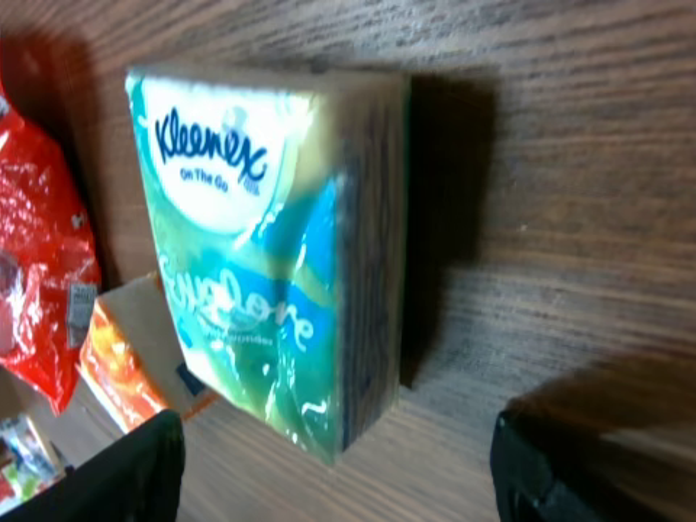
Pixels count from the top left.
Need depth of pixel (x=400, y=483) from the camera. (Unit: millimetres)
129 millimetres
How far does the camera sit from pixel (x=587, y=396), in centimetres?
8.2 centimetres
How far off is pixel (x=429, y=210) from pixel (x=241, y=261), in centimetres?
3.6 centimetres
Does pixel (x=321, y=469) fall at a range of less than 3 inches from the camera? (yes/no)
no
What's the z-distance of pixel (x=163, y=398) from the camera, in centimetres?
15.6 centimetres
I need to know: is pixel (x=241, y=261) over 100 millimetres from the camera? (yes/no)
no
